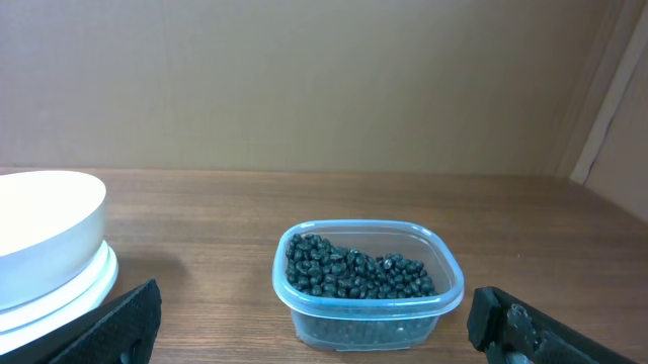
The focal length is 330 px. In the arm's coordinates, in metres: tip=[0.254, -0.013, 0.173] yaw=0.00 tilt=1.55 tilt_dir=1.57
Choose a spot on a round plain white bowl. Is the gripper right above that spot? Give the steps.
Round plain white bowl: at (51, 198)
Where the gripper would land: below the image
Offset right in the image ≈ -0.293 m
Offset up in the image ≈ 0.240 m
Image right, in the arm's axes = (cos(yaw), sin(yaw)) = (cos(0.00), sin(0.00)) = (1.000, 0.000)
Image up, in the arm's axes = (-sin(yaw), cos(yaw)) = (0.000, 1.000)
Move = offset right · image right + offset up · image up = -0.293 · (1.000, 0.000) + 0.240 · (0.000, 1.000) = (-0.293, 0.240) m
Target = tip + move = (0.254, -0.013) + (-0.293, 0.240) = (-0.039, 0.227) m
Distance to move = √((-0.293)² + 0.240²) = 0.379 m
Lined up (within 0.02 m)? 0.379 ≥ 0.02, so no
